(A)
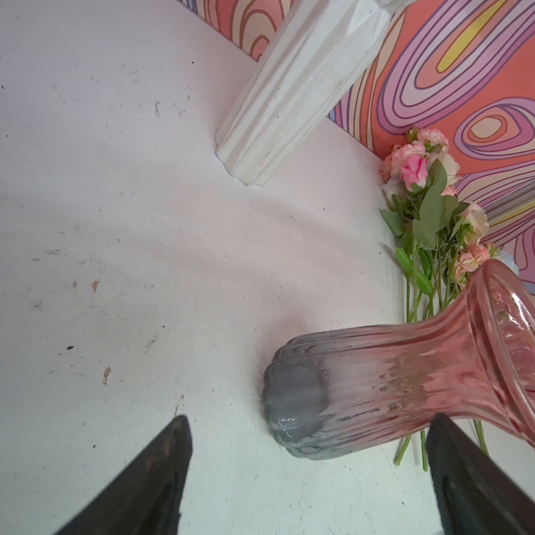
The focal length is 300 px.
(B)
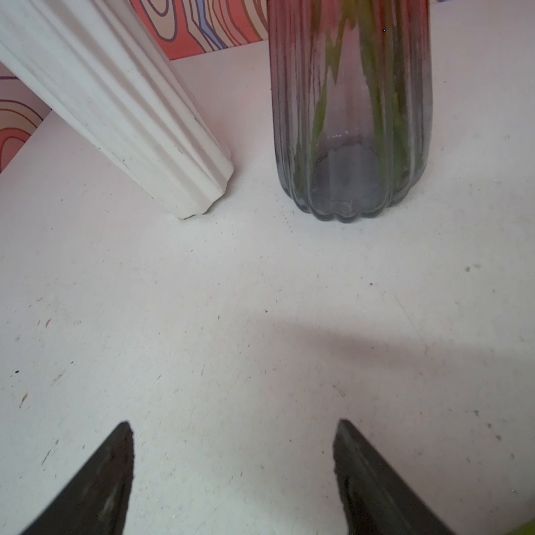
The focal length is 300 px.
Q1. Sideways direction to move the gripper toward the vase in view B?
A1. right

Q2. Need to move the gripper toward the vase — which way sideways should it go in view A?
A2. right

